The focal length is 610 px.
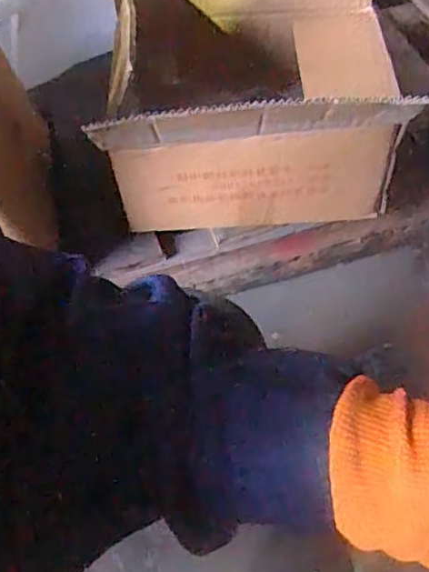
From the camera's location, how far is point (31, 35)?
29.10 inches

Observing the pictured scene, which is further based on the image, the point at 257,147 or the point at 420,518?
the point at 257,147

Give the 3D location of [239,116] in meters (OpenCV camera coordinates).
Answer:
(0.023, -0.155, 0.550)

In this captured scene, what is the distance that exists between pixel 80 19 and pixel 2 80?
5.25 inches

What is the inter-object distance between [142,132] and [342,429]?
401mm

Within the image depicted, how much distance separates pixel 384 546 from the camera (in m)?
0.23

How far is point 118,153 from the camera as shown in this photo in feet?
2.10

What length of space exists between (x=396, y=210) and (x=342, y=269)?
142 millimetres

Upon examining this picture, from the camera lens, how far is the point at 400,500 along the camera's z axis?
221 mm

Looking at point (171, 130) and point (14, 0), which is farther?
point (14, 0)

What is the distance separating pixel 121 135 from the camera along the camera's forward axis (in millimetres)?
565

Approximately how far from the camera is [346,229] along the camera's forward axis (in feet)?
2.62

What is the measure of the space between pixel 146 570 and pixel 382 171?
523 mm

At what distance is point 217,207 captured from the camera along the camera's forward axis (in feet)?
2.35

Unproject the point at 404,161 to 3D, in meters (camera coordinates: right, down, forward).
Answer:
(0.247, -0.163, 0.790)

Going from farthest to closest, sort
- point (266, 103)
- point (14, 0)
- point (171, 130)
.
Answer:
point (14, 0) > point (171, 130) > point (266, 103)

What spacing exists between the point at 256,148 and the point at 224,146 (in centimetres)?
3.4

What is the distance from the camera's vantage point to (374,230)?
832 millimetres

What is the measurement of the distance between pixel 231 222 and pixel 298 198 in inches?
3.39

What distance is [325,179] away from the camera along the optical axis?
687 mm

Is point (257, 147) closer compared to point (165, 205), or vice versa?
point (257, 147)

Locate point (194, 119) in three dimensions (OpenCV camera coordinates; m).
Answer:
(-0.019, -0.152, 0.548)

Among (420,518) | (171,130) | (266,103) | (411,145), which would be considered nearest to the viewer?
(420,518)
